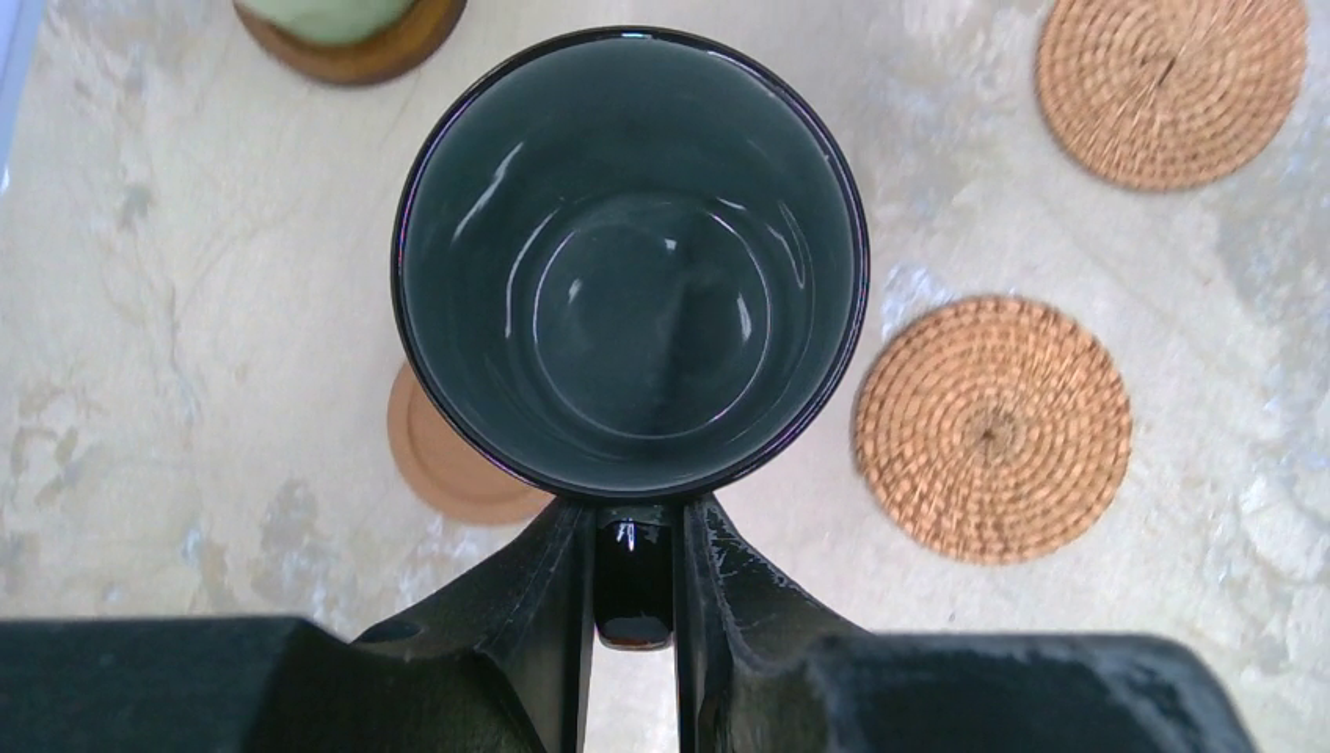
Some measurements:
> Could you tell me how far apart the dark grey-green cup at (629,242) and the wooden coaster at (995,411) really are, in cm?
Straight line: 18.5 cm.
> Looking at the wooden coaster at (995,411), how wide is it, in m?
Maybe 0.107 m.
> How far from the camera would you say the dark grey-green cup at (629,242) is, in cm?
About 15.5 cm.
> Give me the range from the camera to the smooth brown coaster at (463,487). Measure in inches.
11.5 in from the camera.
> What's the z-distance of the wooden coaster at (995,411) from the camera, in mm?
Roughly 270 mm from the viewpoint.
